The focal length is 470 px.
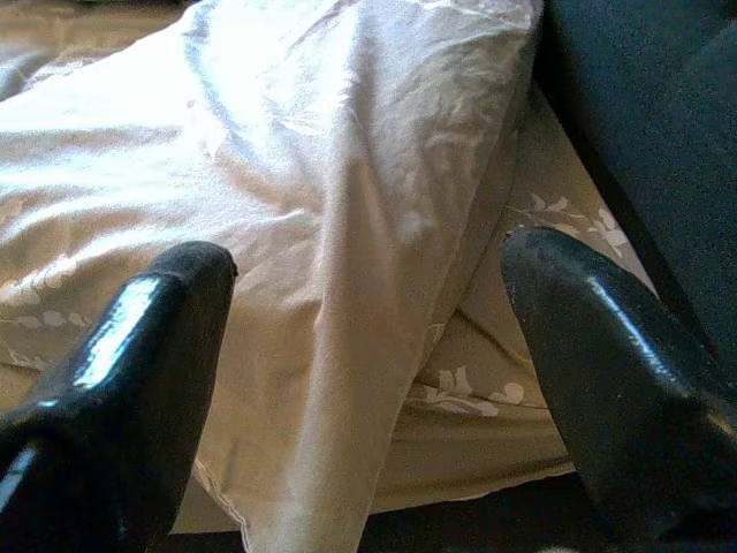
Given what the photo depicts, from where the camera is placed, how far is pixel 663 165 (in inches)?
14.24

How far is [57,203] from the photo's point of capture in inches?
10.20

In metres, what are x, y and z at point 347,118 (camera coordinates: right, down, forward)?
(-0.010, -0.091, 0.270)

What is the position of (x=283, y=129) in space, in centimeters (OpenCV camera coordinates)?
(-5.0, -9.0, 28.9)

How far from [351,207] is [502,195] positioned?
0.763ft

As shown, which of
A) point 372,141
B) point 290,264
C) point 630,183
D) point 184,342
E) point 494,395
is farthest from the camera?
point 630,183

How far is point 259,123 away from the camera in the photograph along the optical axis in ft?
0.97

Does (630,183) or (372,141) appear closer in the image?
(372,141)

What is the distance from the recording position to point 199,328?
0.255 feet

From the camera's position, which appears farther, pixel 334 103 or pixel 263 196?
pixel 334 103

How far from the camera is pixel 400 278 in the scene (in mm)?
230

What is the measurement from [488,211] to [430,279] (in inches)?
5.61

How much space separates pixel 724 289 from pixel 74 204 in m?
0.41

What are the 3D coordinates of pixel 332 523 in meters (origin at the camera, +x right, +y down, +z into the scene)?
(-0.013, 0.099, 0.186)

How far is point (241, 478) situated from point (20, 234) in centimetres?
17.7

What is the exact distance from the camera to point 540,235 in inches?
3.62

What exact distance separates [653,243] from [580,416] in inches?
14.35

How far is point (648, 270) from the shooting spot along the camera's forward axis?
38.2cm

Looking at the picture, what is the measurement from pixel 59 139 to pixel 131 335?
0.980 feet

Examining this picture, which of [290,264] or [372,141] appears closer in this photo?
[290,264]

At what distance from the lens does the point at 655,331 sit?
0.206 feet

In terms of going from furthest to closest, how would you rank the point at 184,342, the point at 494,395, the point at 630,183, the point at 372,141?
1. the point at 630,183
2. the point at 494,395
3. the point at 372,141
4. the point at 184,342

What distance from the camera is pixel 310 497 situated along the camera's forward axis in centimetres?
18.9
